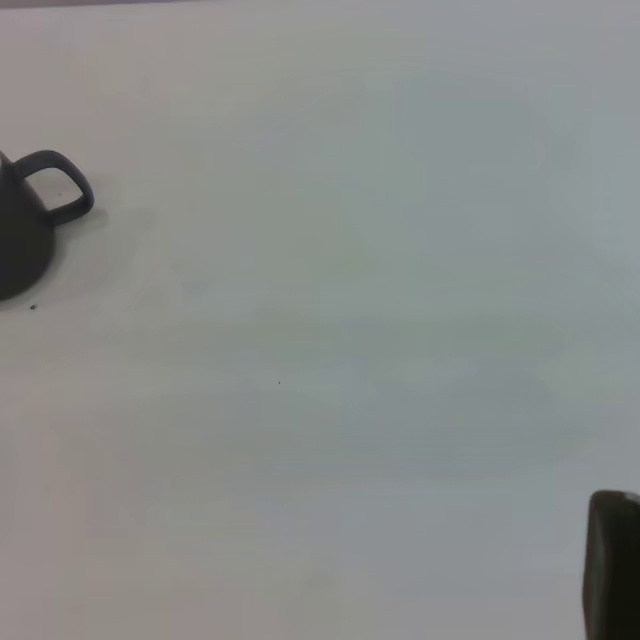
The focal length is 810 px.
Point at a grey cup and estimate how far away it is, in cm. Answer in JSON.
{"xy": [26, 235], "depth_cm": 54.3}
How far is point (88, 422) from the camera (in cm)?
51.4
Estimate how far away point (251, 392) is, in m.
0.52
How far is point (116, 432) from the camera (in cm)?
51.0
